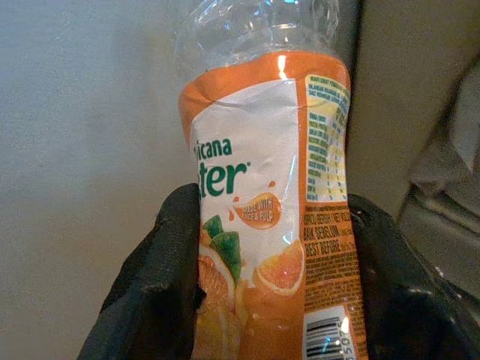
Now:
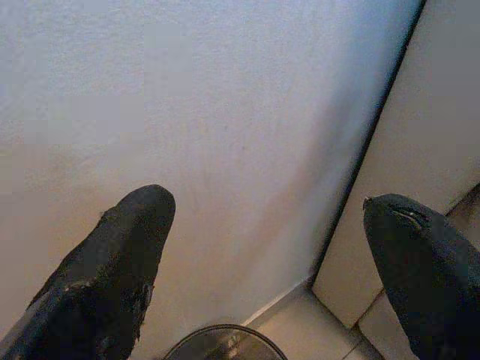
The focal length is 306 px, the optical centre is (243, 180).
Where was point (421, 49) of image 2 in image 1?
out of view
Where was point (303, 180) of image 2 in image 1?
hidden
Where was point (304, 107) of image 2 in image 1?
hidden
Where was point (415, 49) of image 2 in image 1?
out of view
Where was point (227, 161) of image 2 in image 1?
hidden
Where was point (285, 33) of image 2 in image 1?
out of view
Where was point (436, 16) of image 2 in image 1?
out of view
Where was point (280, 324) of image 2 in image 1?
hidden
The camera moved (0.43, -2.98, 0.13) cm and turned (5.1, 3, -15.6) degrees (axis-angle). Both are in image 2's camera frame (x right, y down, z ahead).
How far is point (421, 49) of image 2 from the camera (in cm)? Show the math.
Same point in image 1: out of view, so can't triangulate
Estimated depth ~ 34.6 cm
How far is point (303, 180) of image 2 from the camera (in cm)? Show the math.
Same point in image 1: hidden, so can't triangulate
Estimated depth ~ 42.7 cm
